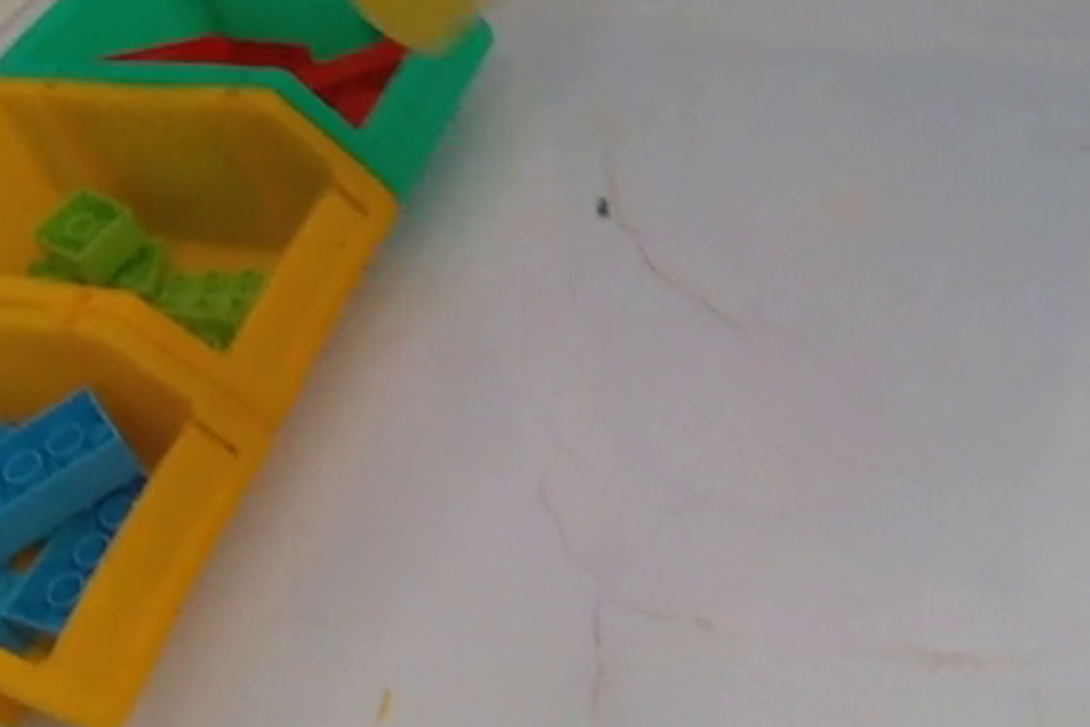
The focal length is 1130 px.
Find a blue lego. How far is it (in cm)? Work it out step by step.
Position in the image: (55, 585)
Edge pixels: (29, 627), (103, 498)
Size in pixels = √((103 - 29)² + (627 - 498)²) = 149 px
Actual size ≈ 4.9 cm
Depth = focal length · actual size / size in pixels = 1130 · 4.9 / 149 = 37.2 cm
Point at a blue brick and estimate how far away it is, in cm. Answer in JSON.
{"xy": [47, 470], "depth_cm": 37.4}
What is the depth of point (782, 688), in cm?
34.3
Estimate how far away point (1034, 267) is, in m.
0.430
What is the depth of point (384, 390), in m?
0.440
